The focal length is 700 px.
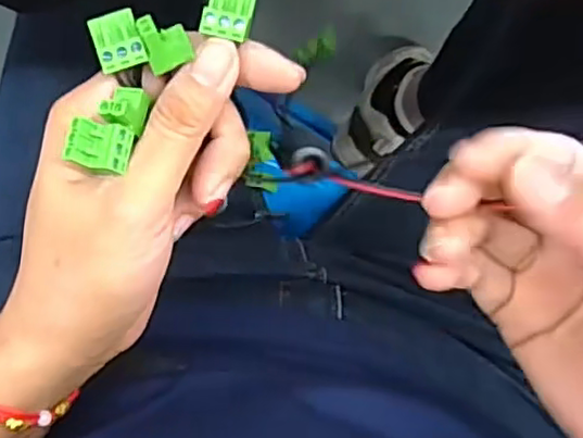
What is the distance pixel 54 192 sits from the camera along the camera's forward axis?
0.230 metres

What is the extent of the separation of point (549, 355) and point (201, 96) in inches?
6.36

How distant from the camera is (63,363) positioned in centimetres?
24.4

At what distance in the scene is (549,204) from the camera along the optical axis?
24.5 cm

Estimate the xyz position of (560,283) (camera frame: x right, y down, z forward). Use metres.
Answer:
(0.095, 0.022, 0.283)

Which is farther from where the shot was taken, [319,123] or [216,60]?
[319,123]

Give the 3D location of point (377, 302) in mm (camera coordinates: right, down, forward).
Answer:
(45, 45, 409)

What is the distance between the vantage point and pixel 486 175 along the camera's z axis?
10.03 inches

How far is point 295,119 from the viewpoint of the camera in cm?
81.0

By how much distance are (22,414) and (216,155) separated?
0.399 ft

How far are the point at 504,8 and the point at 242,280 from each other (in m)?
0.262

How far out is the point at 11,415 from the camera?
0.254 meters

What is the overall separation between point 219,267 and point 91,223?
0.177 metres

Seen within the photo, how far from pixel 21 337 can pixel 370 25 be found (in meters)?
0.792

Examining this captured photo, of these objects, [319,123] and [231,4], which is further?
[319,123]

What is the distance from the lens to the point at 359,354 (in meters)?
0.346

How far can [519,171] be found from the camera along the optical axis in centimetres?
24.7

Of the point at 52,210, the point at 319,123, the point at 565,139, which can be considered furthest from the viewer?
the point at 319,123

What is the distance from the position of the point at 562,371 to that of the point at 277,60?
154mm

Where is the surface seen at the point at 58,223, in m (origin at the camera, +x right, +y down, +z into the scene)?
(-0.079, 0.002, 0.229)

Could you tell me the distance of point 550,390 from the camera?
0.287m

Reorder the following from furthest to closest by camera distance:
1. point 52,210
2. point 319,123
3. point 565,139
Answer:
point 319,123 > point 565,139 > point 52,210
